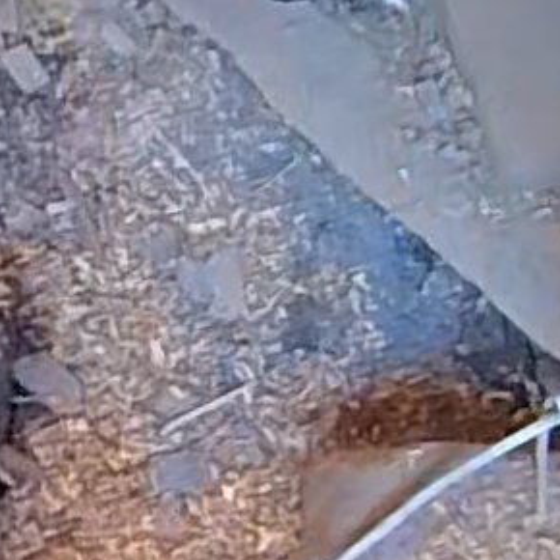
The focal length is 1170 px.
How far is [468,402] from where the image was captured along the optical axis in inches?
40.95

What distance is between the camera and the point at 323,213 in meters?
1.053

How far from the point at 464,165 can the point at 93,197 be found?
0.331m

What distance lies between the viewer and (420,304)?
1.058 m

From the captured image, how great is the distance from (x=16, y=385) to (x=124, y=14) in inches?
15.32

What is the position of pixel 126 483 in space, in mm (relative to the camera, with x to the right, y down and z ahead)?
(-123, 164, 936)

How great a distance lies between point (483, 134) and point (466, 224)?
4.23 inches

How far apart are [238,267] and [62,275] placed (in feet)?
0.504

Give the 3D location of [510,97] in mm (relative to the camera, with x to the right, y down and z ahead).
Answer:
(211, -168, 1100)

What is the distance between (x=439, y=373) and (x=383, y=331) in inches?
2.40

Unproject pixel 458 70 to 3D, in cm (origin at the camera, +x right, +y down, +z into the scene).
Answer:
(16.6, -19.7, 111.7)

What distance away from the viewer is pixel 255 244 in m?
1.036

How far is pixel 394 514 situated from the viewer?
2.757 feet

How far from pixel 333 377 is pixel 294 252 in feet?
0.379

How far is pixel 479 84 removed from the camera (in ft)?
3.632

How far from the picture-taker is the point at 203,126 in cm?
108.3

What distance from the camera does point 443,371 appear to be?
1046 mm

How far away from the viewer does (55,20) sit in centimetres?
112.4
